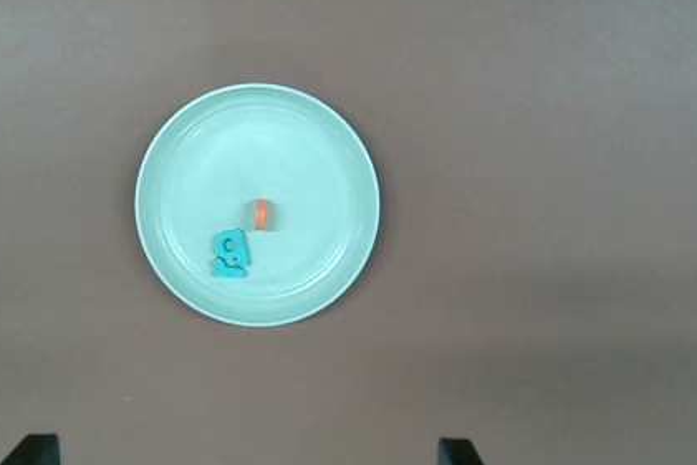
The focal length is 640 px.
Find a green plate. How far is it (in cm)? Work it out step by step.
Pixel: (244, 143)
Endpoints: (136, 205), (379, 205)
Span in pixels = 379 − 136 = 243 px
True span ≈ 19.8 cm
Distance from the camera = focal length × true span ÷ span in pixels = 640 × 19.8 ÷ 243 = 52.1 cm
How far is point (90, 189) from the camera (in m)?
0.546
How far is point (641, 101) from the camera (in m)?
0.527
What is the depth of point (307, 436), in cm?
57.4
